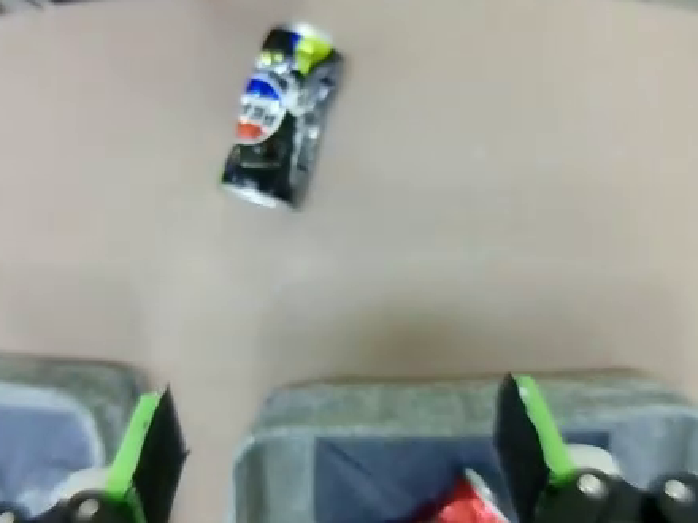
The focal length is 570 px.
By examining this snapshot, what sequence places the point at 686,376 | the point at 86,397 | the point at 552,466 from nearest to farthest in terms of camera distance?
the point at 552,466, the point at 86,397, the point at 686,376

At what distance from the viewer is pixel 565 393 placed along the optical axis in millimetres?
322

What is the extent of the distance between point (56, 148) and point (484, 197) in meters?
0.31

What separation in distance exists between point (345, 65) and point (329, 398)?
0.707 feet

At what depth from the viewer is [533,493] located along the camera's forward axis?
10.8 centimetres

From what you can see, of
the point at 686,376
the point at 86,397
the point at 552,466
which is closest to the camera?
the point at 552,466

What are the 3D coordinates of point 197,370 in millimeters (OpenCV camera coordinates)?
(-102, 74, 378)

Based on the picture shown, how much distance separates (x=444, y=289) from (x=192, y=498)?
22.8 centimetres

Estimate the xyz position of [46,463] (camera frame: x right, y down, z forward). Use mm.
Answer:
(-226, 155, 379)

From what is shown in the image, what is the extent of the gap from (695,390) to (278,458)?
0.30 m

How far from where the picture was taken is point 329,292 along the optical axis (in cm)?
37.3

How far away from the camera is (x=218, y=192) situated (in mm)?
378

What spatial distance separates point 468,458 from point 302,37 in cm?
28.4

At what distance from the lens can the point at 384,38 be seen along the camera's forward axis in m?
0.37

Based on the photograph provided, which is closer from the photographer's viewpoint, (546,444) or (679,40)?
(546,444)

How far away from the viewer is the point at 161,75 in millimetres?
380

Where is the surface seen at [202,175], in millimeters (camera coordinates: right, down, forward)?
(-98, -58, 378)

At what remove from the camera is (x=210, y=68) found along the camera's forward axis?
37.9cm

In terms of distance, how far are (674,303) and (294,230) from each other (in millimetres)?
268

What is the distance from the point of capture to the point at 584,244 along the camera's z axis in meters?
0.36

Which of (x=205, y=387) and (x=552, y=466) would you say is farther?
(x=205, y=387)

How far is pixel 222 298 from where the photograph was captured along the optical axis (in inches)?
14.85
